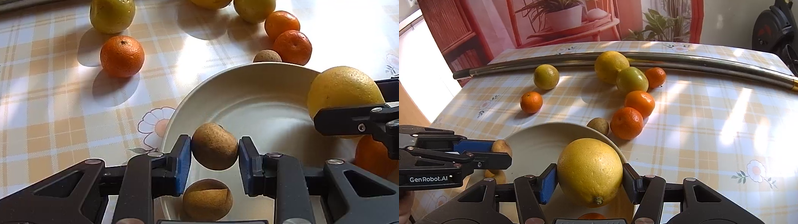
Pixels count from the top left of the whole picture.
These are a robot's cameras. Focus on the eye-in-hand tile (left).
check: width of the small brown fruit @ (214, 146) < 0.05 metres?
Yep.
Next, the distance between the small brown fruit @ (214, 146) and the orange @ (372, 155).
0.130 metres.
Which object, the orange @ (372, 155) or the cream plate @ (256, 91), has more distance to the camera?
The cream plate.
